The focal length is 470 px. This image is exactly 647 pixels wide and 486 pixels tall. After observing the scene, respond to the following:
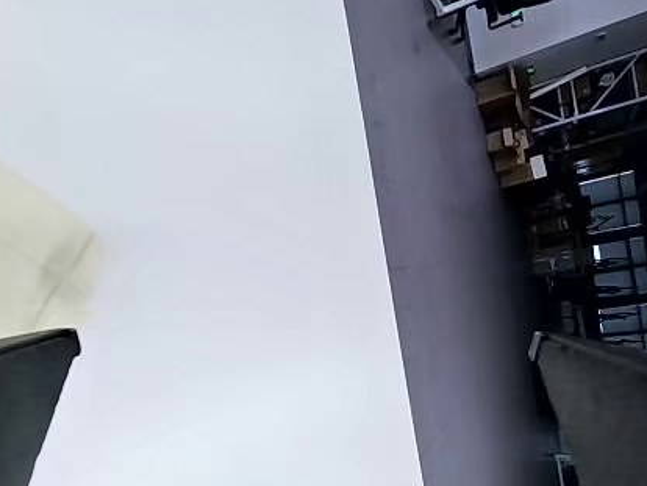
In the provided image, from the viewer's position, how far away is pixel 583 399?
0.079 meters

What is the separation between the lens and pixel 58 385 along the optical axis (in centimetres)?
8.7

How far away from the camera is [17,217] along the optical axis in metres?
0.144

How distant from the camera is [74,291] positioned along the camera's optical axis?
0.153 meters

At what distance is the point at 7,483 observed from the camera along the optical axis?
0.230 feet

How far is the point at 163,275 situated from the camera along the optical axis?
19.1 cm

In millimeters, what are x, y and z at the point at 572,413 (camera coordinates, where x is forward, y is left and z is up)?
(83, -45, -30)

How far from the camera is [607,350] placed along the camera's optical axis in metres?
0.075

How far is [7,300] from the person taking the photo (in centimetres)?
13.4

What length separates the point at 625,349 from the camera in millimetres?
74

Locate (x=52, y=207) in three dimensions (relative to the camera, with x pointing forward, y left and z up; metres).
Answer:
(0.155, 0.088, 0.011)
